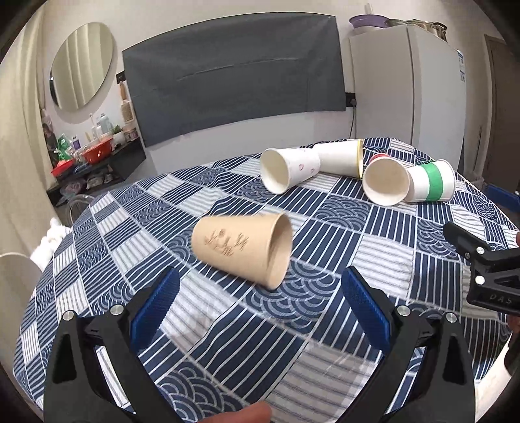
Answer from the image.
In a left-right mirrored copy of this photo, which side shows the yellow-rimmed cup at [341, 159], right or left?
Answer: left
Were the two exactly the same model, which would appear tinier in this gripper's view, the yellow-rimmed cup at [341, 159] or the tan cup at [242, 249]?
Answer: the yellow-rimmed cup
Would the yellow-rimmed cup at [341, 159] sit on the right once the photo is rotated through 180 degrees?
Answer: no
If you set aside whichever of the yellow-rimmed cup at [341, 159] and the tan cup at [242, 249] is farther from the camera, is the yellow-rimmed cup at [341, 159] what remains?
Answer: no
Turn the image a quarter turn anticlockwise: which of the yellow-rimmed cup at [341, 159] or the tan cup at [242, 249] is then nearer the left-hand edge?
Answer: the yellow-rimmed cup
